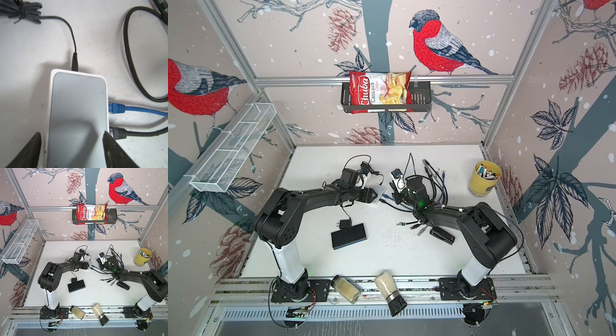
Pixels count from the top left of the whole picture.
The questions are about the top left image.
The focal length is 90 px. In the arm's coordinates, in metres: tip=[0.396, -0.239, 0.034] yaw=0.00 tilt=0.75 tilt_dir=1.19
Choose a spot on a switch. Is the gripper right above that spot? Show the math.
Switch: pixel (77, 108)
Spot straight below the gripper: (70, 136)
Gap right in the image ≈ 0.005 m
Gap up in the image ≈ 0.025 m
Image right, in the arm's axes = (cos(yaw), sin(yaw)) = (cos(0.00), sin(0.00)) = (1.000, 0.000)
Image up, in the arm's axes = (-sin(yaw), cos(yaw)) = (0.000, 1.000)
Move = gap right × image right + gap up × image up = 0.005 × (1.000, 0.000) + 0.025 × (0.000, 1.000) = (0.005, 0.025) m
New position = tip + move = (0.396, -0.239) + (0.005, 0.025) = (0.401, -0.214) m
Distance to move = √(0.005² + 0.025²) = 0.025 m
Lined up (within 0.02 m)? 0.025 ≥ 0.02, so no
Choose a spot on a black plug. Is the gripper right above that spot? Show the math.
Black plug: pixel (119, 133)
Spot straight below the gripper: (70, 136)
Gap right in the image ≈ 0.065 m
Gap up in the image ≈ -0.004 m
Image right, in the arm's axes = (cos(yaw), sin(yaw)) = (cos(0.00), sin(0.00)) = (1.000, 0.000)
Image up, in the arm's axes = (-sin(yaw), cos(yaw)) = (0.000, 1.000)
Move = gap right × image right + gap up × image up = 0.065 × (1.000, 0.000) + (-0.004) × (0.000, 1.000) = (0.065, -0.004) m
New position = tip + move = (0.396, -0.239) + (0.065, -0.004) = (0.461, -0.243) m
Distance to move = √(0.065² + (-0.004)²) = 0.065 m
Lined up (within 0.02 m)? 0.065 ≥ 0.02, so no
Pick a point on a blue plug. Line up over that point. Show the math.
Blue plug: pixel (116, 108)
Spot straight below the gripper: (70, 136)
Gap right in the image ≈ 0.065 m
Gap up in the image ≈ 0.023 m
Image right, in the arm's axes = (cos(yaw), sin(yaw)) = (cos(0.00), sin(0.00)) = (1.000, 0.000)
Image up, in the arm's axes = (-sin(yaw), cos(yaw)) = (0.000, 1.000)
Move = gap right × image right + gap up × image up = 0.065 × (1.000, 0.000) + 0.023 × (0.000, 1.000) = (0.065, 0.023) m
New position = tip + move = (0.396, -0.239) + (0.065, 0.023) = (0.461, -0.216) m
Distance to move = √(0.065² + 0.023²) = 0.069 m
Lined up already (within 0.02 m)? 0.069 ≥ 0.02, so no
